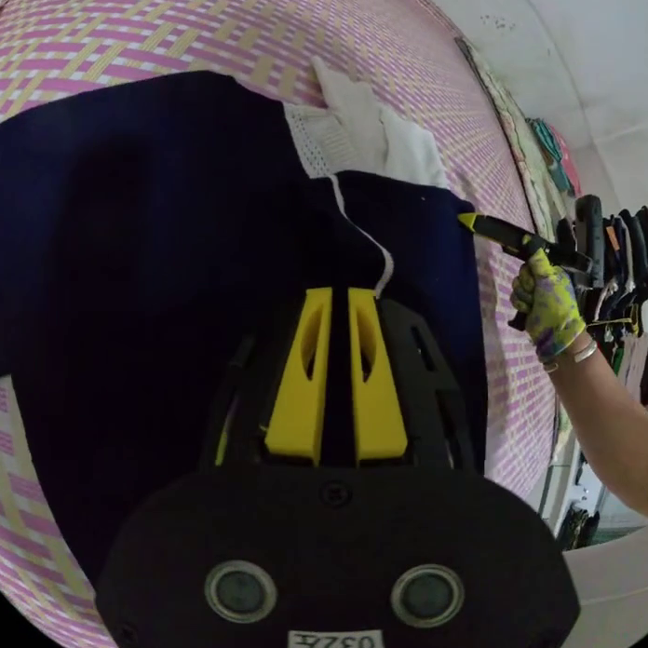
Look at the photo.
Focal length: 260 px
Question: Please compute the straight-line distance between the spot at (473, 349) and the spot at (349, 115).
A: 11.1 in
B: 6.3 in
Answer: A: 11.1 in

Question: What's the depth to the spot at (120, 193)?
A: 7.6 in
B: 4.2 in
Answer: B: 4.2 in

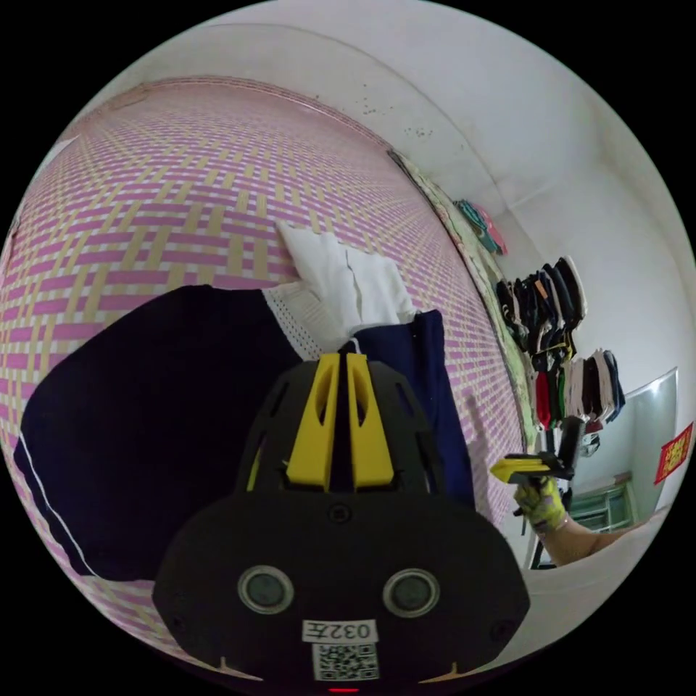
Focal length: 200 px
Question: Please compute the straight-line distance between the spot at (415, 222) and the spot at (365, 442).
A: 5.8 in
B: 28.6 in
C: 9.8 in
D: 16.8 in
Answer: B: 28.6 in

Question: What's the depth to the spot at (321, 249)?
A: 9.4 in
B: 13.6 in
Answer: A: 9.4 in

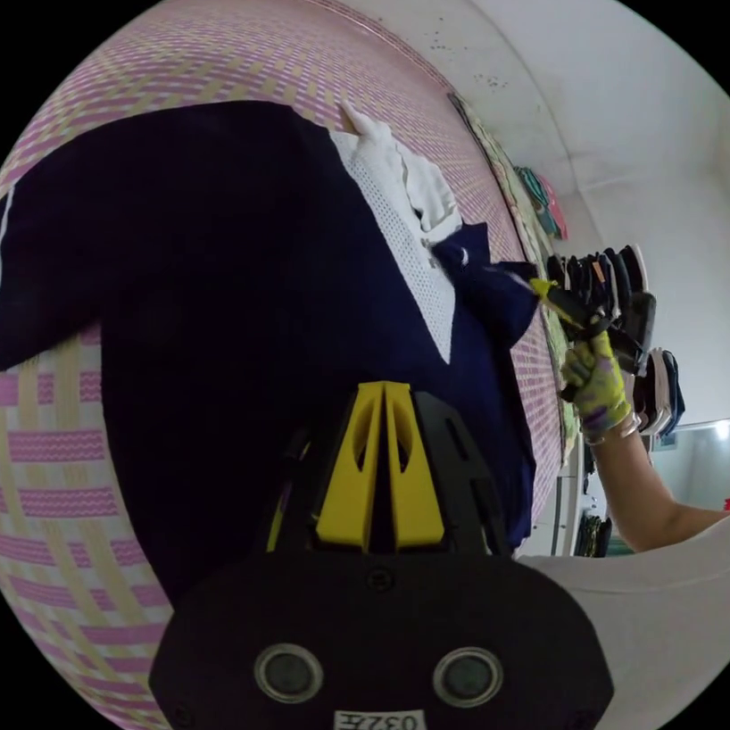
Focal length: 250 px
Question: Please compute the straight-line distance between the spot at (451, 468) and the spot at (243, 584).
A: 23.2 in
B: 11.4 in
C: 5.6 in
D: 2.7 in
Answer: D: 2.7 in

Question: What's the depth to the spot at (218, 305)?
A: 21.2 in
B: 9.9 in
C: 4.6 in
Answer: C: 4.6 in

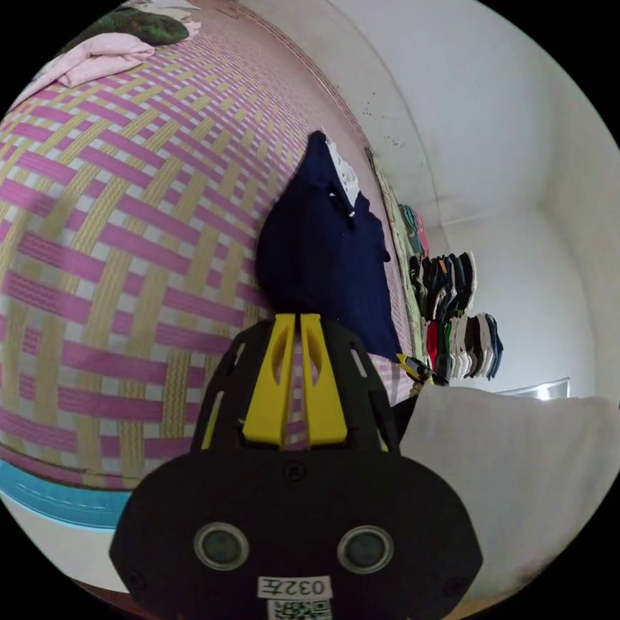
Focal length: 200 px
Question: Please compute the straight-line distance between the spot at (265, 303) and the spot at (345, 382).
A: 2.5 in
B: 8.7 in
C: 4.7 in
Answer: C: 4.7 in

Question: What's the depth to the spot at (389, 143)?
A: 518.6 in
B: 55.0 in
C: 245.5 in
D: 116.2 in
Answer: B: 55.0 in

